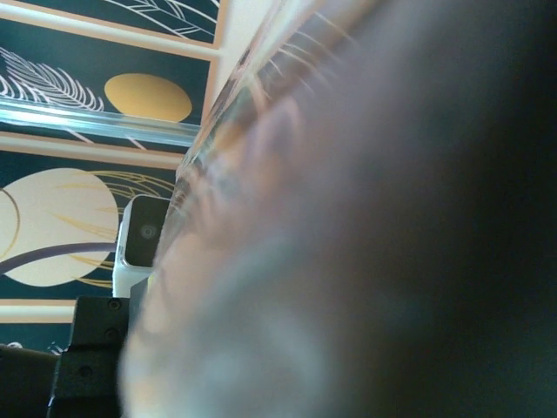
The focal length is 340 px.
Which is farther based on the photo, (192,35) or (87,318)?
(192,35)

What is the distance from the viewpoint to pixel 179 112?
2.575ft

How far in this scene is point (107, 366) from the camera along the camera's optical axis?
0.502 feet

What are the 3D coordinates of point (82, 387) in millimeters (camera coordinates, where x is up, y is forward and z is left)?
(-74, 144, 83)

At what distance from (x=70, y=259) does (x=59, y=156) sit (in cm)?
23.3

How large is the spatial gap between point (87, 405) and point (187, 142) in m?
0.75

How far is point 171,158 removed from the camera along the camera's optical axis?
0.82 metres

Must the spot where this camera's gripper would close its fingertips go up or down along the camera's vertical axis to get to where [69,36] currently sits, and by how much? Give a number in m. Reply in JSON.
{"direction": "up", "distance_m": 0.337}

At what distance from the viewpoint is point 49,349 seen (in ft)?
2.05

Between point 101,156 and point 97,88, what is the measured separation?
0.490 feet

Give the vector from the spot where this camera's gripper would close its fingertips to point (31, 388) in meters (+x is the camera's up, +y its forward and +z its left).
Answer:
(-0.063, 0.095, 0.138)

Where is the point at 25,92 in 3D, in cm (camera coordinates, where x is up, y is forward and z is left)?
(24.9, 70.8, 52.6)

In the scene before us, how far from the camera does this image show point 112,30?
57.4 centimetres

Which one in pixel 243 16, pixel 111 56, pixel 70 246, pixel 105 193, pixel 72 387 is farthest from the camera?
pixel 105 193

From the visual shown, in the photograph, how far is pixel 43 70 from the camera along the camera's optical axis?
65.4cm

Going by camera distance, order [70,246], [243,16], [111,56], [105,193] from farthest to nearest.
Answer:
[105,193]
[70,246]
[111,56]
[243,16]

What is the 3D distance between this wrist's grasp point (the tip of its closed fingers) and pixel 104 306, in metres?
0.11

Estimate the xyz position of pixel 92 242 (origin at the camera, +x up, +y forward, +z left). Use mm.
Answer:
(-62, 709, 385)

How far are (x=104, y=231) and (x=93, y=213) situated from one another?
45 millimetres

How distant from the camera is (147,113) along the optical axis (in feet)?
2.58

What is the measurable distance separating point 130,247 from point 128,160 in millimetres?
672

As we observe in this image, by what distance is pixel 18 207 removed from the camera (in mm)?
689

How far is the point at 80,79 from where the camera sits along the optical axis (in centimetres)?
67.9

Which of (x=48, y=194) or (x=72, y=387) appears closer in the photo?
(x=72, y=387)

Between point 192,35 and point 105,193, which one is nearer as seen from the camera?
point 192,35
